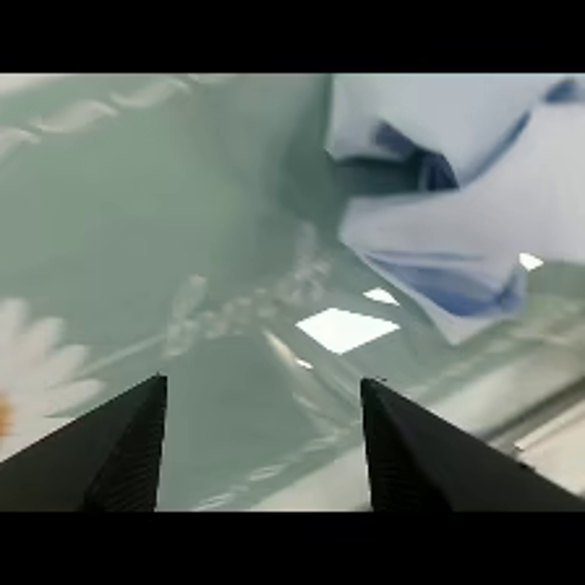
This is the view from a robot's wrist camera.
How far apart are the surface at (547, 408) and the surface at (353, 173) in real space, point to point?
Options: 5.1 inches | 10.2 inches | 40.9 inches | 20.4 inches
Answer: 10.2 inches
From this vantage point, how far off is the surface at (199, 296)?
Options: 2.8 inches | 1.3 inches | 5.9 inches | 12.4 inches
Answer: 12.4 inches
I'd like the distance from the camera to the surface at (534, 356).
Options: 35.2 inches | 17.5 inches | 70.6 inches | 8.8 inches
Answer: 17.5 inches
closer to camera: the surface at (460, 338) or the surface at (241, 100)?
Options: the surface at (241, 100) | the surface at (460, 338)
Answer: the surface at (241, 100)
Taking depth into account, what's the distance between the surface at (241, 100) and the surface at (534, 356)?
Options: 6.9 inches | 11.2 inches
Answer: 11.2 inches
Is the surface at (547, 408) more in the foreground than the surface at (252, 142)?
Options: No | Yes
Answer: No
